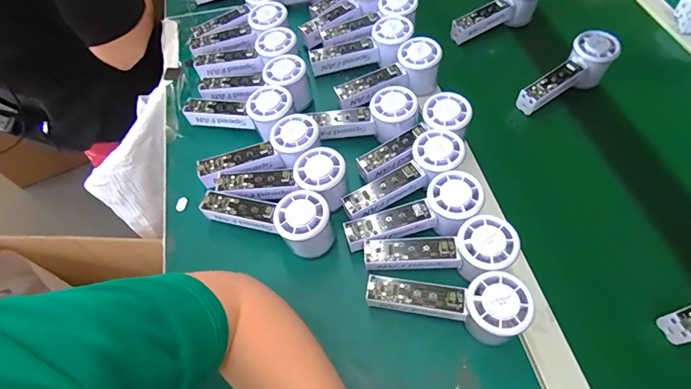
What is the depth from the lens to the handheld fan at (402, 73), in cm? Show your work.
Edge pixels: (333, 87), (438, 71)
Actual span across the view ~ 14.4 cm
Apparent span = sqrt((438 - 333)**2 + (87 - 71)**2) = 106 px
Focal length ~ 400 px
Depth = focal length * actual span / apparent span = 400 * 14.4 / 106 = 54.3 cm
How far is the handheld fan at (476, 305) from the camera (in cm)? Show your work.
Edge pixels: (367, 303), (535, 304)
Actual span across the view ~ 16.4 cm
Apparent span = sqrt((535 - 367)**2 + (304 - 303)**2) = 168 px
Depth = focal length * actual span / apparent span = 400 * 16.4 / 168 = 39.0 cm
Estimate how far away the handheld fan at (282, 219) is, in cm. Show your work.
Edge pixels: (206, 192), (333, 244)
Actual span across the view ~ 15.2 cm
Apparent span = sqrt((333 - 206)**2 + (244 - 192)**2) = 137 px
Depth = focal length * actual span / apparent span = 400 * 15.2 / 137 = 44.4 cm
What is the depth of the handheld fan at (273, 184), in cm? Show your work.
Edge pixels: (221, 175), (345, 194)
Actual span across the view ~ 14.6 cm
Apparent span = sqrt((345 - 221)**2 + (194 - 175)**2) = 125 px
Depth = focal length * actual span / apparent span = 400 * 14.6 / 125 = 46.7 cm
